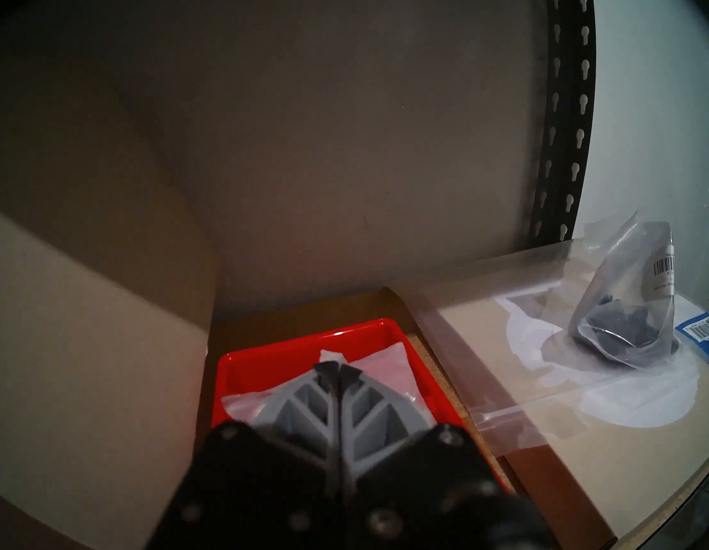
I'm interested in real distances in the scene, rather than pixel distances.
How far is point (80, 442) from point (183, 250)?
151 mm

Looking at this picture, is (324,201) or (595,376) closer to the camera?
(595,376)

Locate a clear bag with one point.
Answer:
(380,362)

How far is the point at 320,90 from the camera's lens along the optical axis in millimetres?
266

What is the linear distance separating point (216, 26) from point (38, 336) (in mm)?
266

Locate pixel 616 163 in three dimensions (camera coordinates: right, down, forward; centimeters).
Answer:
(37.5, -16.2, 39.4)

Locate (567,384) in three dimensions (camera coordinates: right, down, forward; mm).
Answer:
(122, 62, 164)

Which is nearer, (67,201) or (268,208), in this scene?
(67,201)

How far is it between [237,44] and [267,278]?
8.63 inches

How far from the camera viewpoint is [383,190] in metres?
0.326

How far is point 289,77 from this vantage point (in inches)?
10.00

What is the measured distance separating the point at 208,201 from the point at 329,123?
13.4 centimetres

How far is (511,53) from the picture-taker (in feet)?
0.958

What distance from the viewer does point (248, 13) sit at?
0.722ft

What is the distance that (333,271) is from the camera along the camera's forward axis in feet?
1.158

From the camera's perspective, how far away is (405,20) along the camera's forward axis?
25.5 cm

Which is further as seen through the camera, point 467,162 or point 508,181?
point 508,181

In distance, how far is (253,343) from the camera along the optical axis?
11.66 inches
